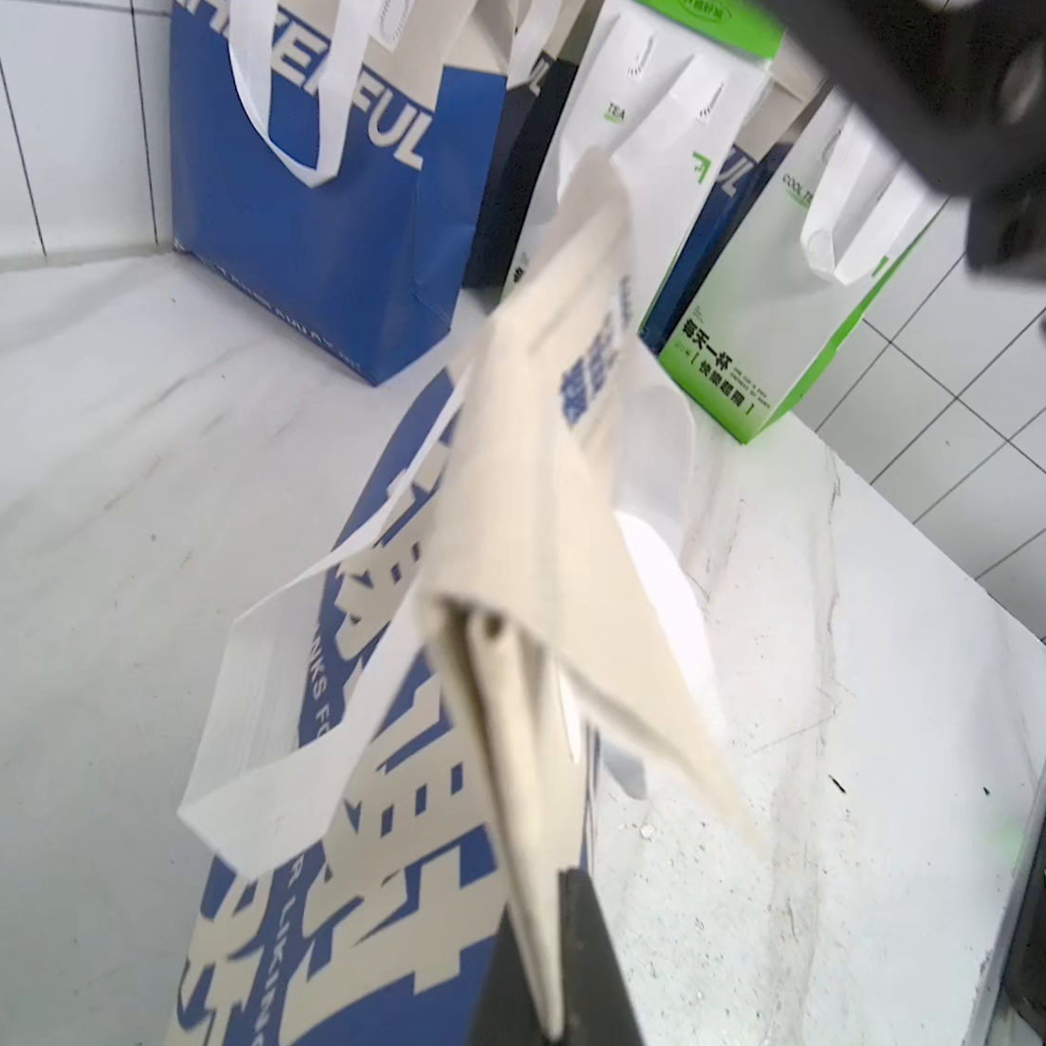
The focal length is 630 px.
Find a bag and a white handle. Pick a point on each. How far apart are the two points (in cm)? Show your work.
Bag: pixel (822, 241), depth ≈ 48.7 cm
White handle: pixel (364, 9), depth ≈ 34.3 cm
Gap across the image ≈ 31.8 cm
Depth gap = 48.7 − 34.3 = 14.4 cm
Total distance = √(gap across the image² + depth gap²) = √(31.8² + 14.4²) = 34.9 cm
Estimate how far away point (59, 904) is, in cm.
24.1
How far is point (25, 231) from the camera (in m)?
0.45
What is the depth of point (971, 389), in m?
0.61
